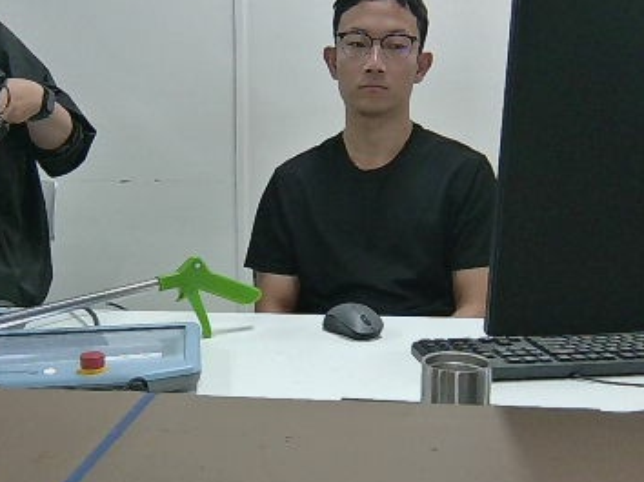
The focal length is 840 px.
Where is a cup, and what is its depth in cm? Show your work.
Location: (455, 377)
Edges: (423, 376), (490, 379)
Apparent size = √((490 - 423)² + (379 - 376)²) = 67 px
Real size ≈ 5.3 cm
Distance = focal length · real size / apparent size = 840 · 5.3 / 67 = 66.4 cm
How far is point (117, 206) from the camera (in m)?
2.590
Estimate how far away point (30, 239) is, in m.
1.821
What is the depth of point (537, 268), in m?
0.699
